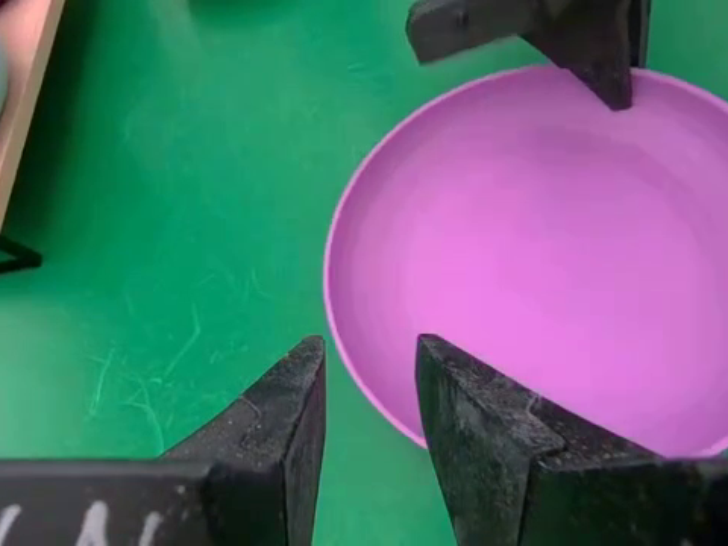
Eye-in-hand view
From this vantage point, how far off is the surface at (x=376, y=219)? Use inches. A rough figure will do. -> about 10 inches
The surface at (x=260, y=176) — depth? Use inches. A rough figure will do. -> about 12 inches
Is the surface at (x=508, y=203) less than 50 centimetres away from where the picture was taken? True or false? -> true
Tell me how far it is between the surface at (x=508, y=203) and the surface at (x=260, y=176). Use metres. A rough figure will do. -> about 0.16 metres
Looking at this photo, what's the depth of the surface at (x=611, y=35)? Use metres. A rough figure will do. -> about 0.21 metres
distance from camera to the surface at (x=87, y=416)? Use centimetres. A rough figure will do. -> about 28 centimetres
